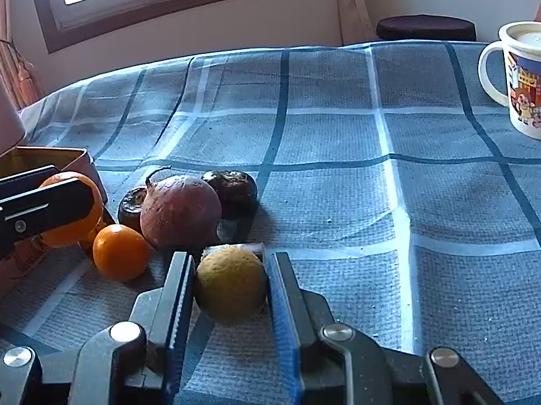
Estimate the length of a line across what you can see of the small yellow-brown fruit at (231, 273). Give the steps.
Actual size: about 2.7 cm
Endpoints: (231, 244), (231, 325)
Size in the image = 325 - 244 = 81 px
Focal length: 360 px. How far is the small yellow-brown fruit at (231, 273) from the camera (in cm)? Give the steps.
Depth = focal length * actual size / size in the image = 360 * 2.7 / 81 = 12.0 cm
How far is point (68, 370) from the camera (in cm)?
6.6
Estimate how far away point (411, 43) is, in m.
0.368
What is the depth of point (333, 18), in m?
2.168
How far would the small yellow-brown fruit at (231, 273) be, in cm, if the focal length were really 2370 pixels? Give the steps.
Depth = focal length * actual size / size in the image = 2370 * 2.7 / 81 = 79.0 cm
